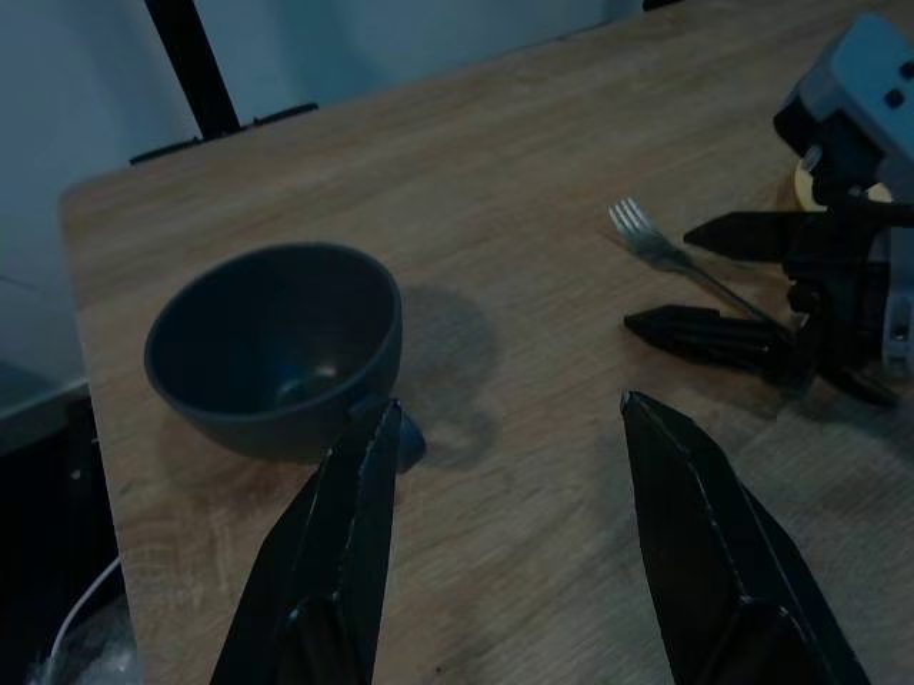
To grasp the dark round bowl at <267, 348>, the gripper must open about 9.5 cm.
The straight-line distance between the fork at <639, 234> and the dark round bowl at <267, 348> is 21.9 cm.
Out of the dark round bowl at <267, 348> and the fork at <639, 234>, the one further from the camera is the fork.
